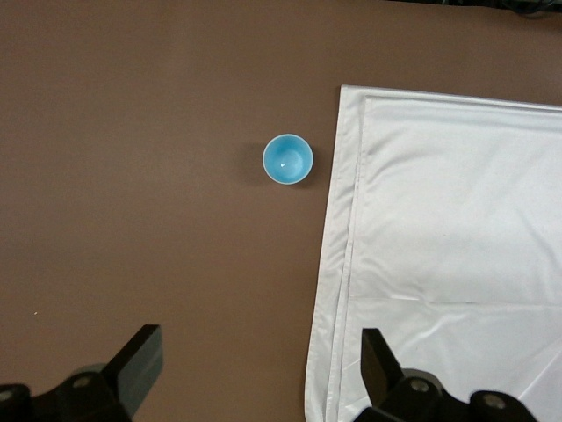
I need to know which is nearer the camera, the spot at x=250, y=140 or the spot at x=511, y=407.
the spot at x=511, y=407
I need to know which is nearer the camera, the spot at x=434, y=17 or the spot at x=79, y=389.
the spot at x=79, y=389
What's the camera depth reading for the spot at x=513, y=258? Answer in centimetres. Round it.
60 cm
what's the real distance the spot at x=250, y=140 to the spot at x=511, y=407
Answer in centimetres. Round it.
56 cm
